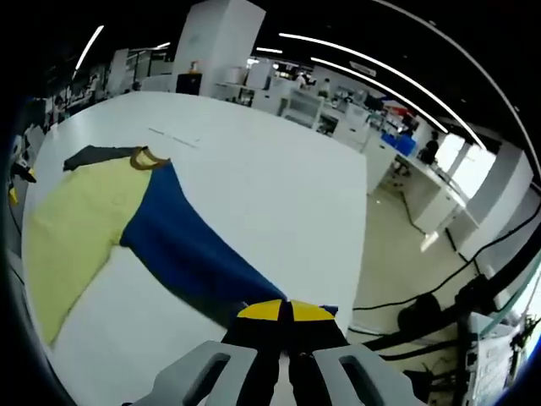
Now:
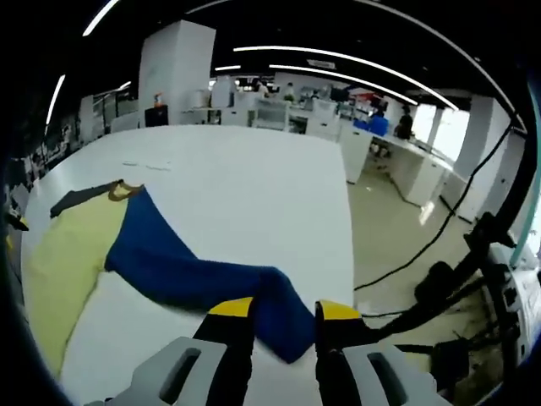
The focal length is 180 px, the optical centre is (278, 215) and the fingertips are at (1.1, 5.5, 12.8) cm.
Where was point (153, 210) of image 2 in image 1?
[177, 189]
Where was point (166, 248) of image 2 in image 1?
[187, 234]
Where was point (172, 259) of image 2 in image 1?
[191, 248]
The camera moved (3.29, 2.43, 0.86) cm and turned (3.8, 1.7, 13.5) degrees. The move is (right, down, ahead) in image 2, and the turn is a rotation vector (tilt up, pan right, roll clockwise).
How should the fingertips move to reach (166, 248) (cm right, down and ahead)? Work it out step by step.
In image 1: (187, 234)
Lens distortion: too large to triangulate
Estimated depth: about 20.2 cm
Right of the camera: about -14.9 cm
Down from the camera: about 4.3 cm
Offset = (right, down, depth) - fingertips = (-14.9, 4.3, 20.2) - (1.1, 5.5, 12.8) = (-16.0, -1.2, 7.4) cm
Between the fingers? no
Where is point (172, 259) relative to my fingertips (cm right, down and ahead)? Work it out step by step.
In image 1: (191, 248)
Lens distortion: too large to triangulate
Estimated depth: about 17.5 cm
Right of the camera: about -12.1 cm
Down from the camera: about 5.0 cm
Offset = (right, down, depth) - fingertips = (-12.1, 5.0, 17.5) - (1.1, 5.5, 12.8) = (-13.2, -0.5, 4.7) cm
Between the fingers? no
